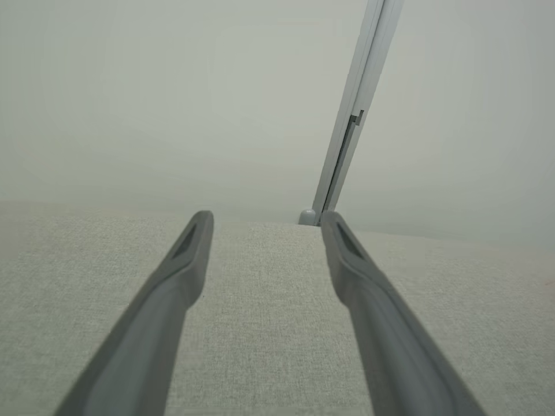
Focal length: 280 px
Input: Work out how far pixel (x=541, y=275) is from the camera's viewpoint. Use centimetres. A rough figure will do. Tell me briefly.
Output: The depth of pixel (x=541, y=275) is 42cm.
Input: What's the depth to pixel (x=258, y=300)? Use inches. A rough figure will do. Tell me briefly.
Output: The z-distance from the camera to pixel (x=258, y=300) is 11in.
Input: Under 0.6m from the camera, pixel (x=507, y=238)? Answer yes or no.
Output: no
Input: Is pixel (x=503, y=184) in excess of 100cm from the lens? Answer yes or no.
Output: no
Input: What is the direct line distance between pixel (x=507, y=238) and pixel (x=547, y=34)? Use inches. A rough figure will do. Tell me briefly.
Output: The straight-line distance between pixel (x=507, y=238) and pixel (x=547, y=34) is 22in.
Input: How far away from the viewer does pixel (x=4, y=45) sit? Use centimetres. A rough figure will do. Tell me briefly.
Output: Pixel (x=4, y=45) appears at a camera distance of 51cm.
